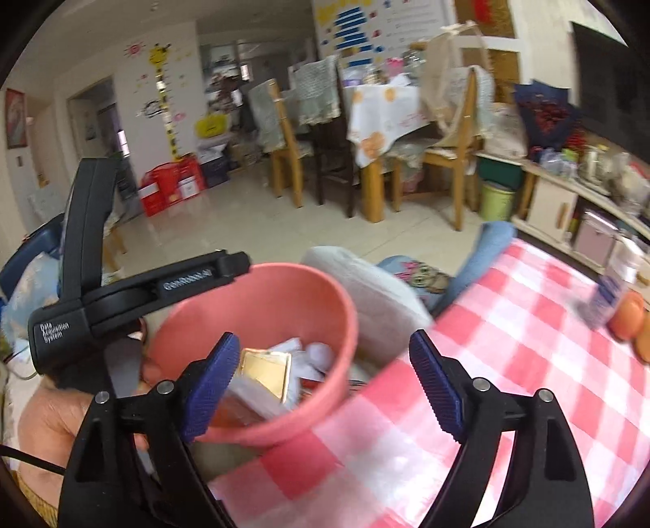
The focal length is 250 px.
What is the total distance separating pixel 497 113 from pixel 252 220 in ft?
5.80

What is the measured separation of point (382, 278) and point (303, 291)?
0.341ft

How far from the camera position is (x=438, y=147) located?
1.11 metres

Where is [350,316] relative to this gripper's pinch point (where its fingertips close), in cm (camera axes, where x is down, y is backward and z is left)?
(0.6, -9.2, -2.0)

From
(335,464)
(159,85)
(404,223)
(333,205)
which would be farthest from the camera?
(159,85)

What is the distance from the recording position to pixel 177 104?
6.916 feet

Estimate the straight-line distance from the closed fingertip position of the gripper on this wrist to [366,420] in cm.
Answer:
12.1

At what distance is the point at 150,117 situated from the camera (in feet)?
6.45

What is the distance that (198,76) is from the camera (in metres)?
2.09

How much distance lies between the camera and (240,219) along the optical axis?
5.658 ft

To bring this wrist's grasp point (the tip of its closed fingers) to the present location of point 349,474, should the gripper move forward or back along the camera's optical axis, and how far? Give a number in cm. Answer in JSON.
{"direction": "forward", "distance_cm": 2.3}

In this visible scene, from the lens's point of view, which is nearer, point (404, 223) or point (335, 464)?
point (335, 464)

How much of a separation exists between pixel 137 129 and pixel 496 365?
11.130ft

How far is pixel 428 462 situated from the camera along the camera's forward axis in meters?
0.15

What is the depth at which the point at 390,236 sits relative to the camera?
1.30 m

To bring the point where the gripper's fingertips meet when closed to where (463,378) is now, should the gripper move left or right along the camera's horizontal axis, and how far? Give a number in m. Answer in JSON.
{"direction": "right", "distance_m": 0.047}

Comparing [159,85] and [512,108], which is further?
[159,85]

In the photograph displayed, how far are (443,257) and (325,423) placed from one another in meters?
1.10

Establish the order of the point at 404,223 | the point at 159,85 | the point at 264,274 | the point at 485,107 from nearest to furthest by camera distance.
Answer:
the point at 264,274
the point at 485,107
the point at 404,223
the point at 159,85

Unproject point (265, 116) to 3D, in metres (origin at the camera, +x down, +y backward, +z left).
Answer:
(-1.003, -1.398, 0.402)

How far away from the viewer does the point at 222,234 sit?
5.192 ft

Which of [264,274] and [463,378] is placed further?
[264,274]

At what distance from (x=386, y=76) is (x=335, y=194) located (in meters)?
0.96

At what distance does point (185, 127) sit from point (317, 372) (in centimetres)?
321.0

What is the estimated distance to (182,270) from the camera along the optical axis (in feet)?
0.38

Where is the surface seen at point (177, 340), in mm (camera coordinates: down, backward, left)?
(83, -245, 174)

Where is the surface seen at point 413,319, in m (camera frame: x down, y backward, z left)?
(0.060, -0.283, -0.103)
